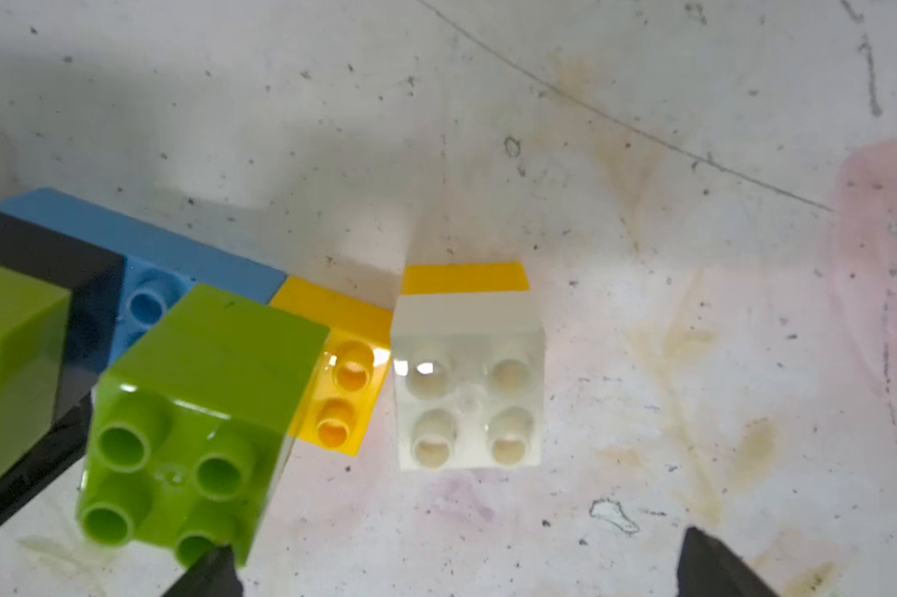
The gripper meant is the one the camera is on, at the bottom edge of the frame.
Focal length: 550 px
jaw tips to the lime-green studded plastic brick at column 202, row 397 forward along the gripper's axis	1.2 cm.
gripper-frame offset to the blue brick at column 170, row 262	6.7 cm left; 3.3 cm up; 5.0 cm forward.
range to the yellow brick at column 429, row 279 from gripper tips	6.5 cm.
left or right from the gripper to the lime-green studded plastic brick at column 202, row 397	Left.
